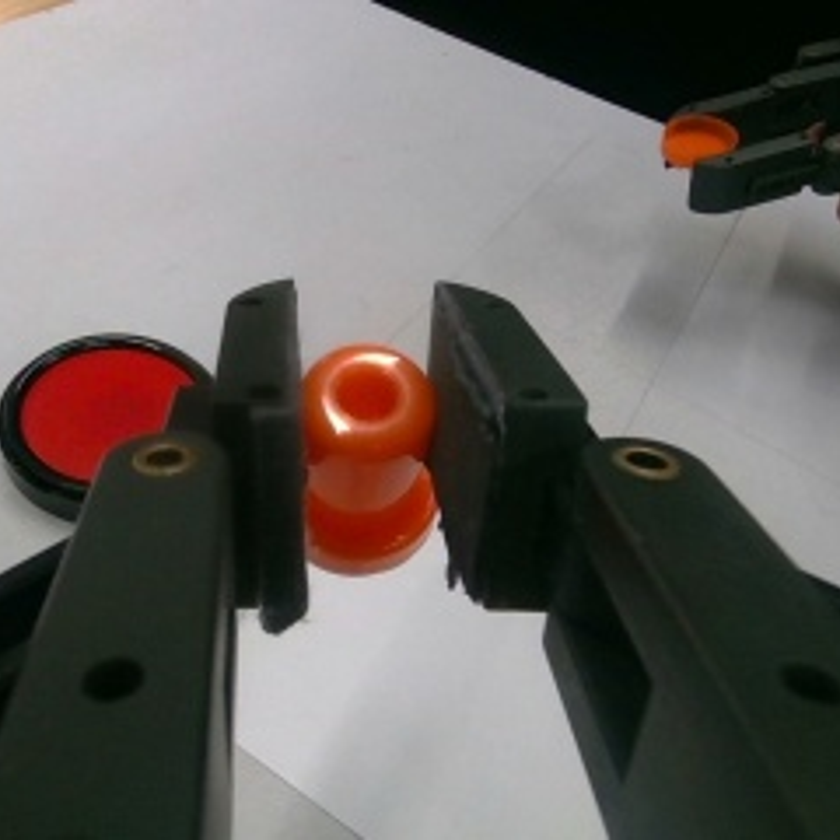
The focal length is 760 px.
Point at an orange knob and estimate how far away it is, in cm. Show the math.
Location: (365, 390)
Opposite edges: (371, 344), (371, 572)
Span in pixels = 572 - 344 = 228 px
Physical span ≈ 3.4 cm
Depth = focal length × physical span / span in pixels = 760 × 3.4 / 228 = 11.3 cm
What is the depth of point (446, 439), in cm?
9.9
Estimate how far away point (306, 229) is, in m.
0.332
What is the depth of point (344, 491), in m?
0.106
